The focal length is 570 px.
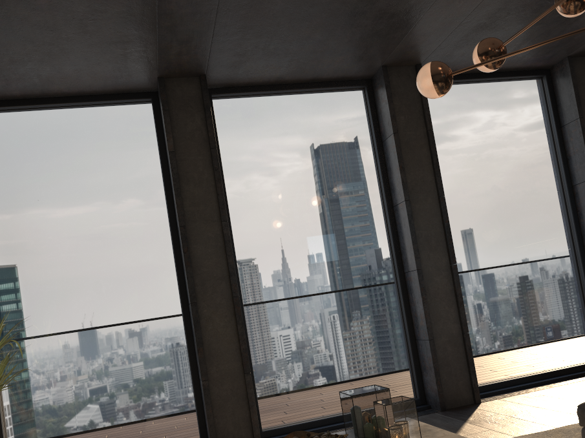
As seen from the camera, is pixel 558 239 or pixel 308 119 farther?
pixel 558 239

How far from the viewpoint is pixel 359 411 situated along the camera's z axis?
2.64 m

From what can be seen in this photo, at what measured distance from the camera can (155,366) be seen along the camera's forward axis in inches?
176

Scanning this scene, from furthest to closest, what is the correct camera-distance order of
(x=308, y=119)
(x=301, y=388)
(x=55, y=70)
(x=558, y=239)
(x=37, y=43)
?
(x=558, y=239) > (x=308, y=119) > (x=301, y=388) > (x=55, y=70) > (x=37, y=43)

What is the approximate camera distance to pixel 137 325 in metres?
4.51

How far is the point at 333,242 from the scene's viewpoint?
5010 mm

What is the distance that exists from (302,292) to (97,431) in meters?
1.97

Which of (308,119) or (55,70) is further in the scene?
(308,119)

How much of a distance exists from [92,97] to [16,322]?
1879 mm

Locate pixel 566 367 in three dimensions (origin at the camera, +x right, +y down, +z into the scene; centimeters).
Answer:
(259, 140, 526)

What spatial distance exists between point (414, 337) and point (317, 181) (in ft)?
5.33

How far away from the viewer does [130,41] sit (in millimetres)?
4025

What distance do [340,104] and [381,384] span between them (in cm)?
252

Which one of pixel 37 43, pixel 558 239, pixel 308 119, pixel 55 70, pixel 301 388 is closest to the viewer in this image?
pixel 37 43

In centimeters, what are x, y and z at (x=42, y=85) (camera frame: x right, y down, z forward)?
(-190, -101, 447)

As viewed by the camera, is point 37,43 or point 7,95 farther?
point 7,95

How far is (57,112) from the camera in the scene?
470 cm

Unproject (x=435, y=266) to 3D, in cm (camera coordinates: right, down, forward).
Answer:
(123, 41, 489)

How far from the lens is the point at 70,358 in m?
4.35

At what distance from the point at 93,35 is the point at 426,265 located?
309cm

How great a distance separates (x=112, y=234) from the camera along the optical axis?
15.1 ft

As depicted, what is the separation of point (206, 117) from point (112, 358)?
206cm

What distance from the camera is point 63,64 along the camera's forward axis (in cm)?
421
